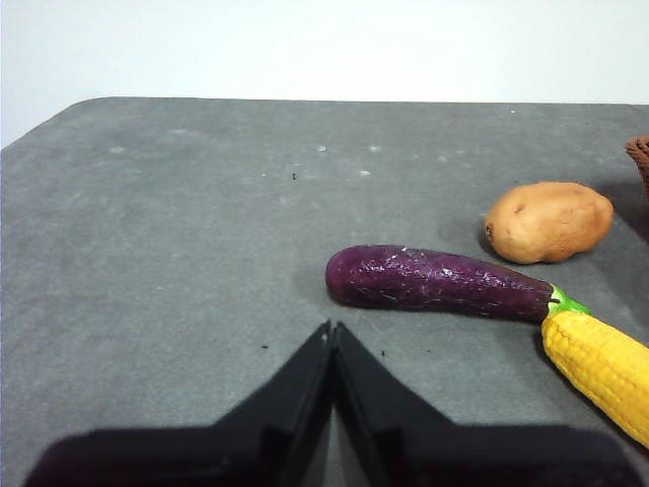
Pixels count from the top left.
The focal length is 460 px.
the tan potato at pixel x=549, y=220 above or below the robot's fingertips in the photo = above
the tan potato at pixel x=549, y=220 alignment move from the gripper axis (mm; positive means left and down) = [-159, 31]
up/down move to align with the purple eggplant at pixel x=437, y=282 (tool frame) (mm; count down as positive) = 55
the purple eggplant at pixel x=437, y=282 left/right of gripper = right
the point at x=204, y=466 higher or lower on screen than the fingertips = lower
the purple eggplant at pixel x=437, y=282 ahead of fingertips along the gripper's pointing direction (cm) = 15.3
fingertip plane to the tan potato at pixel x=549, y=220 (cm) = 21.0
